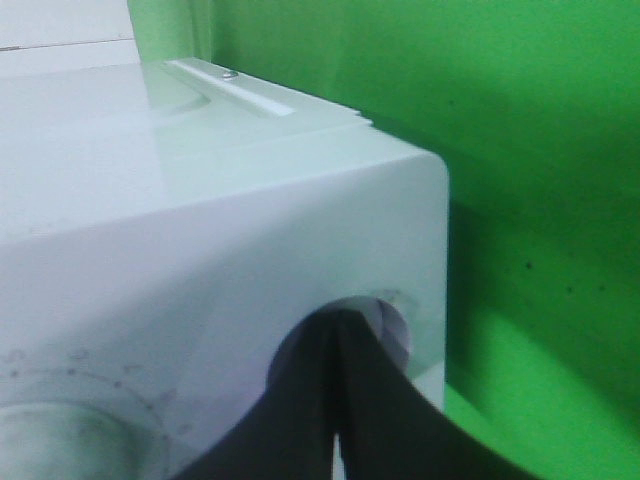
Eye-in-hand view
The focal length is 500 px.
**Question:** Estimate the distance between the camera and the surface at (462,113). Answer in centimeters. Answer in a sentence.
**Answer:** That's 12.1 cm.

**Question:** What distance is the surface at (236,405) from the camera at? Answer in centimeters. Tell me briefly.
**Answer:** 10.3 cm, roughly.

**Question:** Report the depth value at the surface at (415,45). Answer in centimeters. Tell me briefly.
**Answer:** Somewhere near 13.2 cm.

**Question:** Can you tell me which is farther away, the surface at (309,358) or the surface at (456,86)? Answer in a sentence.
**Answer:** The farther one is the surface at (456,86).

**Question:** How far from the surface at (236,405) is the surface at (592,379)? Answer in centimeters. Tell me briefly.
**Answer:** ~7.3 cm

**Question:** What's the range from the camera to the surface at (289,233)? Answer in centimeters. Answer in a sentence.
**Answer:** Its depth is about 9.8 cm.

